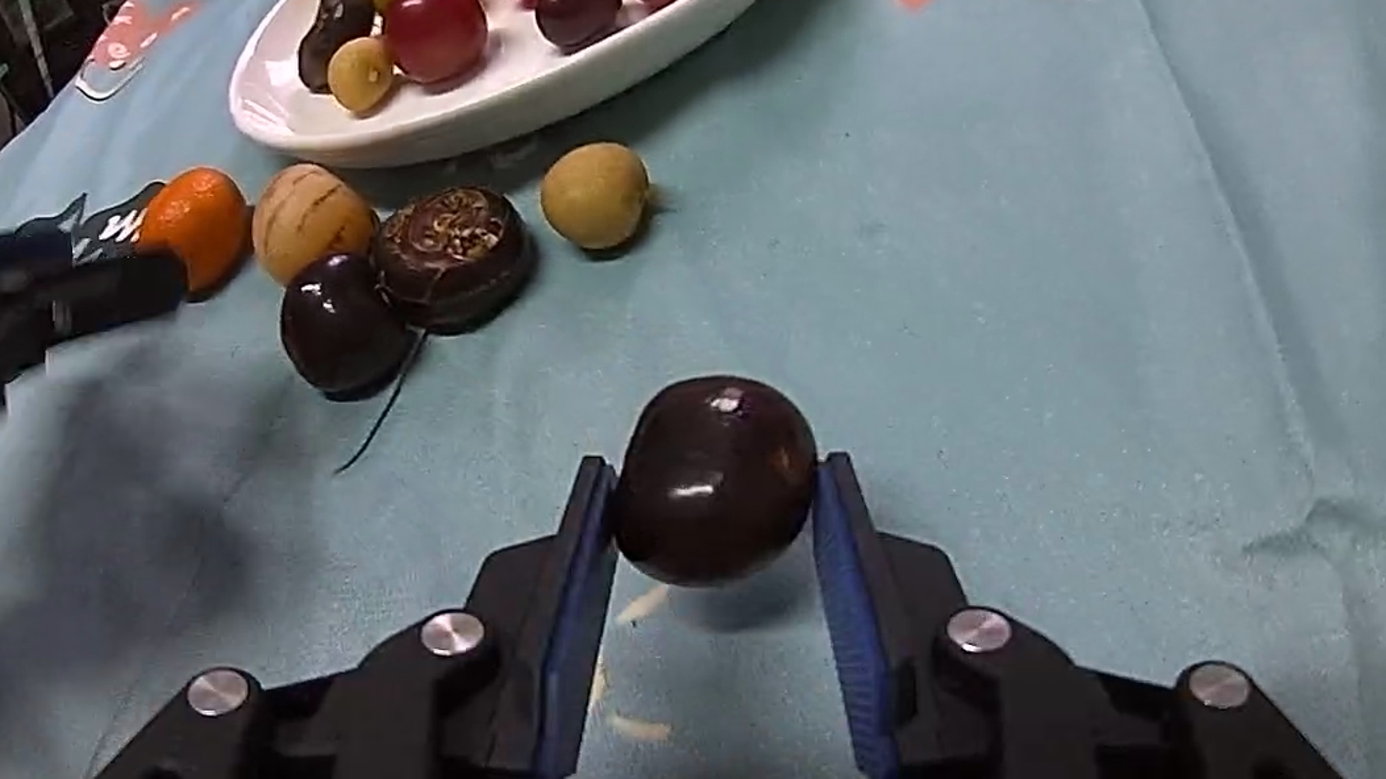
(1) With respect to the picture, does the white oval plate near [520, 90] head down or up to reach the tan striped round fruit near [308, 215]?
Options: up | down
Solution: down
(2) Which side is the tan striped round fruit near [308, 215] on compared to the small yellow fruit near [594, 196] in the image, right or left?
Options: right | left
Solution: left
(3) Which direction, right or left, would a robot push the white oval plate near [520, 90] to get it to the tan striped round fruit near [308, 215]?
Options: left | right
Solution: left
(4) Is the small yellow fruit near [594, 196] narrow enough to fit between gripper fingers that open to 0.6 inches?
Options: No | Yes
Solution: No
